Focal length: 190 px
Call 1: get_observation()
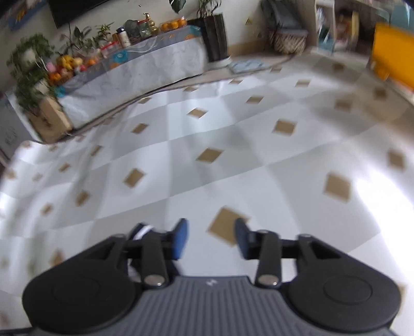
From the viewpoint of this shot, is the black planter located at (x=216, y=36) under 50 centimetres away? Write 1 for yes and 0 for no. 0
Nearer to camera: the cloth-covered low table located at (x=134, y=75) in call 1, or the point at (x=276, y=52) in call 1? The cloth-covered low table located at (x=134, y=75) in call 1
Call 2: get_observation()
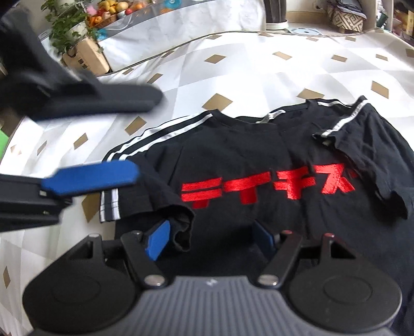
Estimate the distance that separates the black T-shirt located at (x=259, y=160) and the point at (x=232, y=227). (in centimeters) Around 7 centimetres
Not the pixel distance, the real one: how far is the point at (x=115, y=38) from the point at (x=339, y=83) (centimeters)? Around 147 centimetres
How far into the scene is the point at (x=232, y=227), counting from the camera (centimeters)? Around 16 centimetres
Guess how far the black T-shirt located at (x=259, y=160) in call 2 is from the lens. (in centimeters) Around 19 centimetres
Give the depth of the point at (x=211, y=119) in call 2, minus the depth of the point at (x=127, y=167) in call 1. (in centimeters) -16 centimetres
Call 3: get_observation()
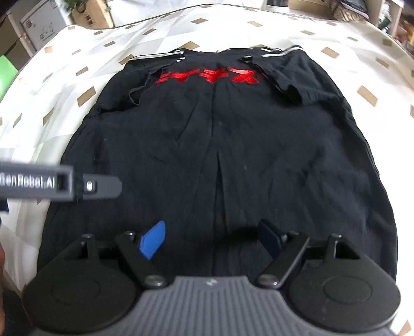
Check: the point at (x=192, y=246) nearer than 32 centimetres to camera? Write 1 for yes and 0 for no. 1
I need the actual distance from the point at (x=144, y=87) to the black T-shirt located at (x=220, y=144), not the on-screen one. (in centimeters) Around 15 centimetres
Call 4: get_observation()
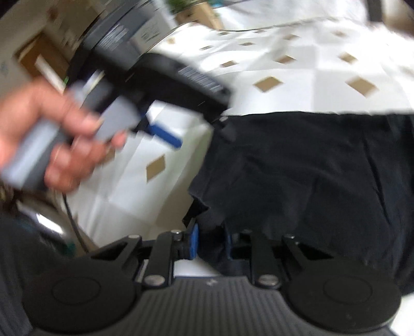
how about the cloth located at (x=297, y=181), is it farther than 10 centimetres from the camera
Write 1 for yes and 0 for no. 1
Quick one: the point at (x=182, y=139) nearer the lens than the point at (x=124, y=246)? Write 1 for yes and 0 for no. 0
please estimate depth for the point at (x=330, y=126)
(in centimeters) Around 19 centimetres
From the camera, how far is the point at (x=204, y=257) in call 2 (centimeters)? Around 16 centimetres
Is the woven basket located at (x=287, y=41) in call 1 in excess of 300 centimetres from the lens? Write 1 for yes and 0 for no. 0
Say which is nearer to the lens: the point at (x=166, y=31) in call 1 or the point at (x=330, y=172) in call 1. The point at (x=330, y=172) in call 1
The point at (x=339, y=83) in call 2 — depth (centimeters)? Around 29 centimetres
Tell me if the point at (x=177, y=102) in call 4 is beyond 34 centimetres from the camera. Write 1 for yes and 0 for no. 0
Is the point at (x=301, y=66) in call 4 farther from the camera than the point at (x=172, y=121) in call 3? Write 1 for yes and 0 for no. 1
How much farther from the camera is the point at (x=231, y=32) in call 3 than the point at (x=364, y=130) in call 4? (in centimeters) 24 centimetres
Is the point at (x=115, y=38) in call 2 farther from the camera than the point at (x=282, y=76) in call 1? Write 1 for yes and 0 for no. 1
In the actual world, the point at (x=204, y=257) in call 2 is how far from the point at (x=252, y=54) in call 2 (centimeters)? Around 46 centimetres
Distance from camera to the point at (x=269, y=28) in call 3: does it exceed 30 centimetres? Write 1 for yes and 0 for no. 1
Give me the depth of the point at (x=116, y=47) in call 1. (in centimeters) Around 113 centimetres
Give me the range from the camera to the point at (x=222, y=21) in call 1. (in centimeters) Around 110 centimetres
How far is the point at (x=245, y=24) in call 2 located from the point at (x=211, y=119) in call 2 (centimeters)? Around 129 centimetres
